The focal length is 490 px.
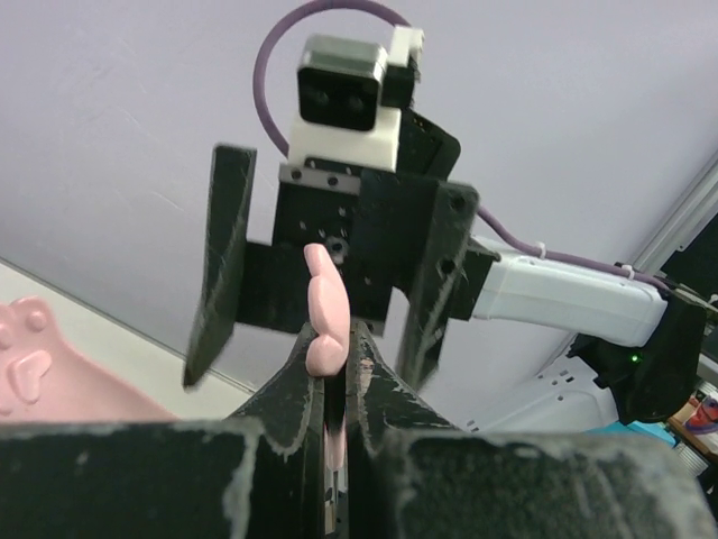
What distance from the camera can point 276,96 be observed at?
0.672m

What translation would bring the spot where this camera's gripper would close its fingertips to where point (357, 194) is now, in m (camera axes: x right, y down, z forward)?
(0.005, -0.060, 0.118)

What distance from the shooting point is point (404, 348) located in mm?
220

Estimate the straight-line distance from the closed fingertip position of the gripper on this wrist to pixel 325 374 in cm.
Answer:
4.9

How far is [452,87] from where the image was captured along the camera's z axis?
676 mm

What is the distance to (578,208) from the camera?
73.4 cm

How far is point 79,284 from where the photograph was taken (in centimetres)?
73.0

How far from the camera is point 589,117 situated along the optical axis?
2.283ft

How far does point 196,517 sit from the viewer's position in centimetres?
3.0

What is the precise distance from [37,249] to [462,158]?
648 millimetres

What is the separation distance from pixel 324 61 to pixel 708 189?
706 millimetres

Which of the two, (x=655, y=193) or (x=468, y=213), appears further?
(x=655, y=193)

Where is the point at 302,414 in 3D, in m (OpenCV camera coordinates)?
(-0.009, 0.024, 0.079)

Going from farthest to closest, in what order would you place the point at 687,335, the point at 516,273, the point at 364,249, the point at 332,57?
the point at 687,335
the point at 516,273
the point at 364,249
the point at 332,57

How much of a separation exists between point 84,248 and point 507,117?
2.136ft

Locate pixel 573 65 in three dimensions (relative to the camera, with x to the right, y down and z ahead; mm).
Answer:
(296, -281, 675)

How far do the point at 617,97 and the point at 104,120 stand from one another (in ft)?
2.372

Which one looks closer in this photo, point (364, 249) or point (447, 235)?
point (447, 235)

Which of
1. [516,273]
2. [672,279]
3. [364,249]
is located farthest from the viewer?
[672,279]

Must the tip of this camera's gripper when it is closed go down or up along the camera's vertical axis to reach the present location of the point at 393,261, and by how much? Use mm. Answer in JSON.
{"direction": "up", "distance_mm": 24}

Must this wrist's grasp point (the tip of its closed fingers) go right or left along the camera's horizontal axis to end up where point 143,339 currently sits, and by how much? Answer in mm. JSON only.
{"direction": "left", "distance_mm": 297}

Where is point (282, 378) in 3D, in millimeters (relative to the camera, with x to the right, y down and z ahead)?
(-16, 22, 99)

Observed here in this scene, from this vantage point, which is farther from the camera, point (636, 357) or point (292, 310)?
point (636, 357)

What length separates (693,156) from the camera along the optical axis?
720mm

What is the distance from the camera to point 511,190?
72.1 centimetres

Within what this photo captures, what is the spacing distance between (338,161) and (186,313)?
1.853 feet

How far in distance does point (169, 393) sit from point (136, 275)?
0.219 meters
